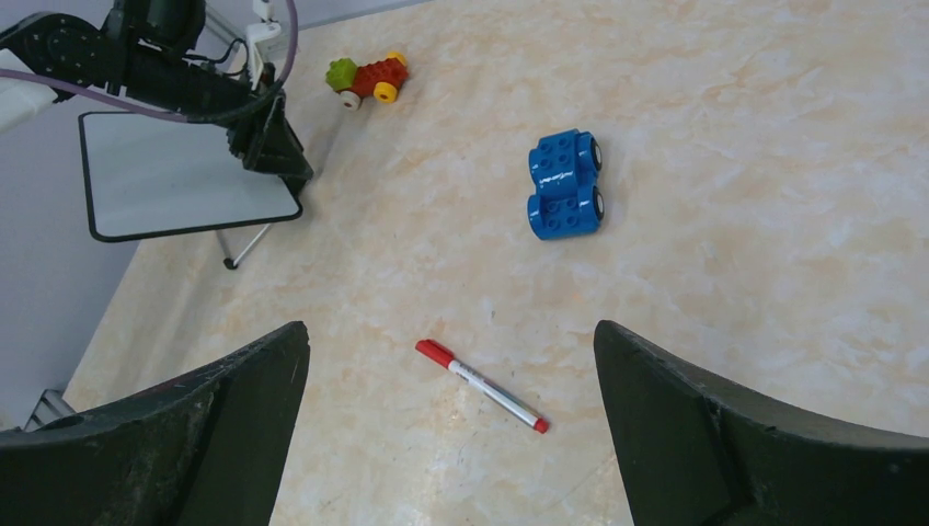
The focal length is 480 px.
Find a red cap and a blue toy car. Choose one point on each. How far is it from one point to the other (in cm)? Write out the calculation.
Red cap: pixel (431, 347), depth ~ 42.5 cm
Blue toy car: pixel (565, 161), depth ~ 38.8 cm
Gap across the image ~ 19.5 cm
Depth gap = 42.5 - 38.8 = 3.7 cm
Total distance = sqrt(gap across the image**2 + depth gap**2) = sqrt(19.5**2 + 3.7**2) = 19.8 cm
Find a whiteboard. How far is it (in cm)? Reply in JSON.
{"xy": [169, 185], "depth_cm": 54.2}
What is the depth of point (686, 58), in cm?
41.3
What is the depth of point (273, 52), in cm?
50.8
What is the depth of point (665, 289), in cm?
35.1
